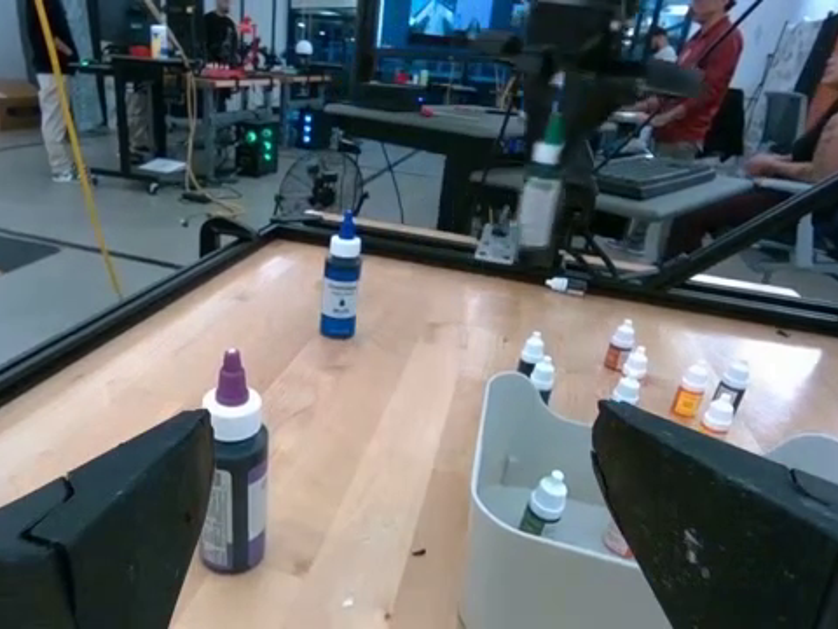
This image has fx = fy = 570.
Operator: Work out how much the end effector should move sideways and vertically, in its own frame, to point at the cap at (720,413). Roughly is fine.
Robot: right: 25 centimeters / down: 14 centimeters
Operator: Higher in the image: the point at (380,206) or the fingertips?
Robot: the point at (380,206)
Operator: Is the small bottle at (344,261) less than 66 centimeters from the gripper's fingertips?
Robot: yes
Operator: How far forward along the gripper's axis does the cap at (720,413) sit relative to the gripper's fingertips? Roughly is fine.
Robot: 25 centimeters
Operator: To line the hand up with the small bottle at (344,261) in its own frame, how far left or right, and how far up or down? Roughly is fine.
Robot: left: 1 centimeter, down: 6 centimeters
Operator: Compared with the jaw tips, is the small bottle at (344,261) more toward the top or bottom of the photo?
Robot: top
